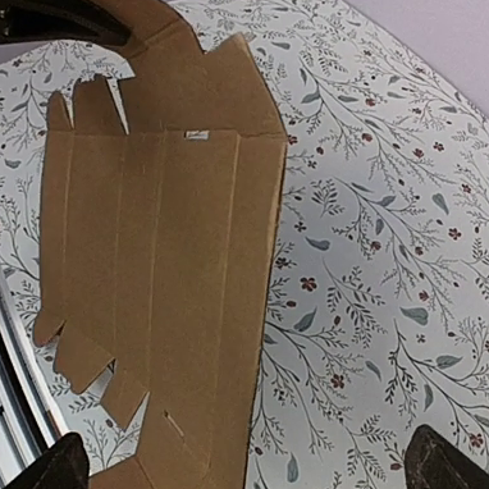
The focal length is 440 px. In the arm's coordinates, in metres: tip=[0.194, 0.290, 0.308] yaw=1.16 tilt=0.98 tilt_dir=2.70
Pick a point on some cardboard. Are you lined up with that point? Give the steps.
Cardboard: at (160, 211)
Where the gripper would land, going straight down: (235, 464)
Gap right in the image: about -0.042 m
Gap up in the image: about 0.136 m
Image right, in the arm's axes = (cos(yaw), sin(yaw)) = (cos(1.16), sin(1.16)) = (0.399, 0.917)
Image up, in the arm's axes = (-sin(yaw), cos(yaw)) = (-0.917, 0.399)
Move = gap right * image right + gap up * image up = -0.042 * (0.399, 0.917) + 0.136 * (-0.917, 0.399) = (-0.141, 0.016) m
New position = tip + move = (0.194, 0.290) + (-0.141, 0.016) = (0.053, 0.306) m
Distance to move = sqrt((-0.141)^2 + 0.016^2) = 0.142 m
Lined up (within 0.02 m)? 0.142 >= 0.02, so no
